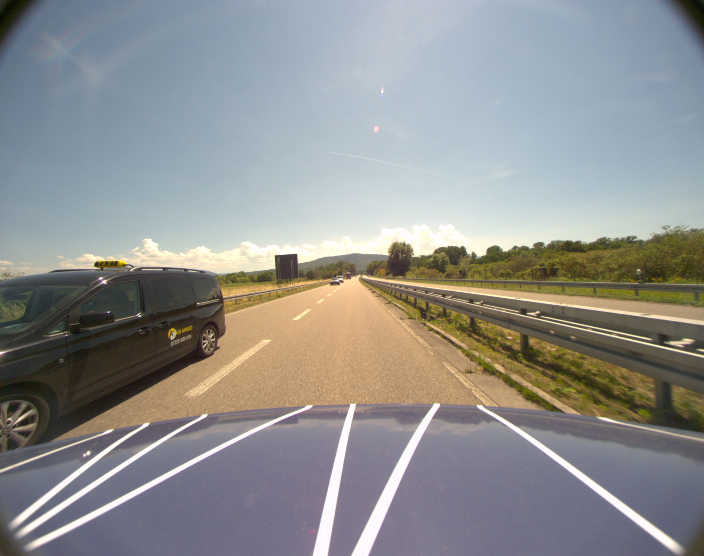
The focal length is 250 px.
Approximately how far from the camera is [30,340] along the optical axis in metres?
2.67

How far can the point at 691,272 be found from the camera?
20.4 meters

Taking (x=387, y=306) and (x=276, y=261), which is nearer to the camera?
(x=387, y=306)

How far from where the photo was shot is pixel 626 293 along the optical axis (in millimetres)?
12997

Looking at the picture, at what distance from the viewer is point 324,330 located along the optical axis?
783 cm

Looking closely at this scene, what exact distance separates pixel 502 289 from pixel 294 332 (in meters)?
19.4

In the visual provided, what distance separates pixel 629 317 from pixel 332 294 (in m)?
18.8

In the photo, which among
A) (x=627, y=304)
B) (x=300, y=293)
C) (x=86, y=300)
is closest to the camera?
(x=86, y=300)

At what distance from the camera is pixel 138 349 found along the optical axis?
3.46m

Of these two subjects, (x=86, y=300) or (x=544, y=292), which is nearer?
(x=86, y=300)

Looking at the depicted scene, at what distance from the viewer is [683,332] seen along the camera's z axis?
610 cm

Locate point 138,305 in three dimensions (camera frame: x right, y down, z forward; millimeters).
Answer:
(-3197, 361, 3671)

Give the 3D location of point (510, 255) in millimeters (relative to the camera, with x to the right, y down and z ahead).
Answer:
(31581, -5030, 49753)

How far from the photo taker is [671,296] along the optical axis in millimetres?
11425

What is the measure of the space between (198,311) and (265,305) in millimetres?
11254

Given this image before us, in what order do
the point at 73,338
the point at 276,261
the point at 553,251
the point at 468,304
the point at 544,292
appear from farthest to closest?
the point at 553,251
the point at 276,261
the point at 544,292
the point at 468,304
the point at 73,338

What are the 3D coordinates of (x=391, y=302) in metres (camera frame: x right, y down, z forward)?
(2.13, 1.21, 13.81)

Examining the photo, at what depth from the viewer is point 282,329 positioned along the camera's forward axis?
8.22 meters

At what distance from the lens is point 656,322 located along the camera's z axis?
7.19m

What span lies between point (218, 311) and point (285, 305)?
1002cm

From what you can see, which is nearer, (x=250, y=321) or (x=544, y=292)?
(x=250, y=321)

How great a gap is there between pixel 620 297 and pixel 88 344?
18.3m

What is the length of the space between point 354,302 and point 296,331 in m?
8.00
